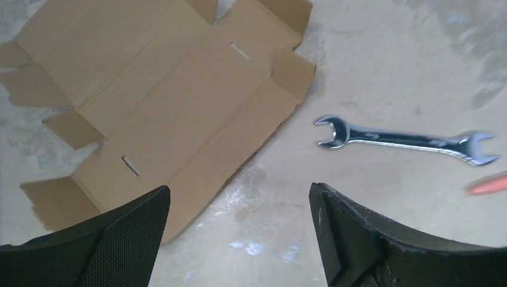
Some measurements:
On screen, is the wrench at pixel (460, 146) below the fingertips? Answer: No
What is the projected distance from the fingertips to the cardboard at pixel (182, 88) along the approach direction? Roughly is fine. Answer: 6 inches
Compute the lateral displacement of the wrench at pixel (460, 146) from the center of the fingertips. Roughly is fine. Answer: 8 inches to the right
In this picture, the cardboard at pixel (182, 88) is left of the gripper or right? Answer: Left
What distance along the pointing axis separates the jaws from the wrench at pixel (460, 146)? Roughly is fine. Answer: 3 inches
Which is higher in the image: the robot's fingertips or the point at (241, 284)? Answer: The robot's fingertips
